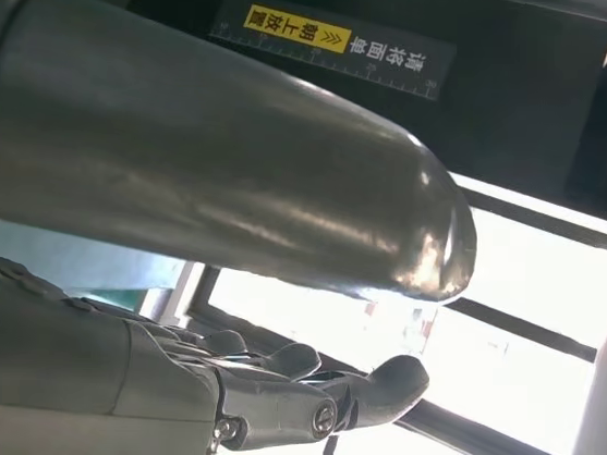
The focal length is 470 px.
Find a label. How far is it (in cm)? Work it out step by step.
Location: (400, 60)
Opposite edges: (220, 8), (446, 73)
Apparent size = sqrt((446 - 220)^2 + (73 - 8)^2) = 235 px
Actual size: about 19.7 cm
Depth = focal length * actual size / apparent size = 470 * 19.7 / 235 = 39.4 cm
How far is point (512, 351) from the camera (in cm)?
240.4
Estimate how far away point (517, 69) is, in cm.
34.4
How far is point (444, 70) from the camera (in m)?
0.356
